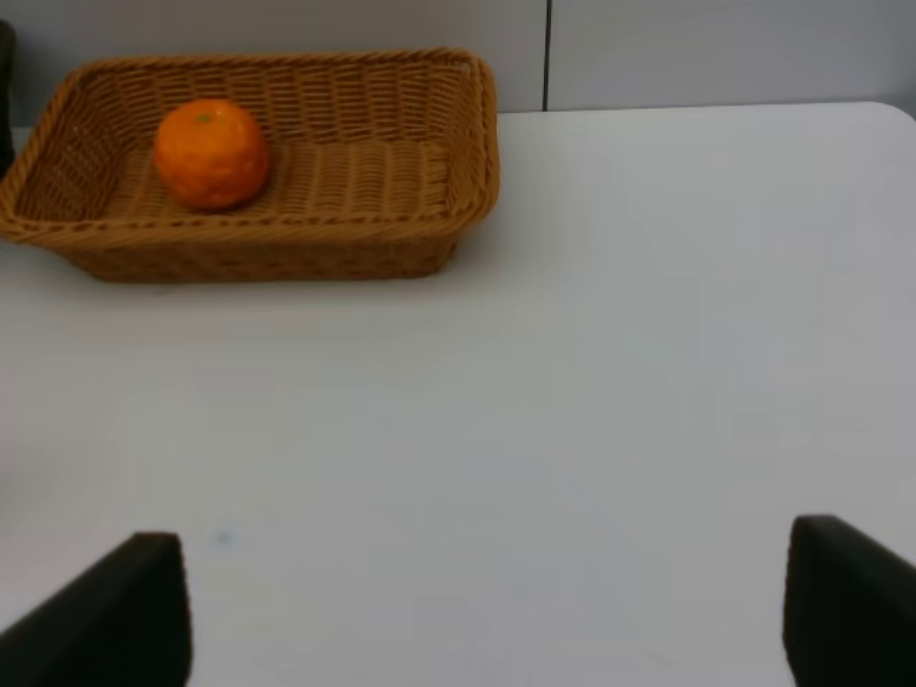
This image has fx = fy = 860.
remaining stroke from fingertips to the tan basket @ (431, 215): 38.1cm.
the tan basket offset left or right of the fingertips: Left 1.7cm.
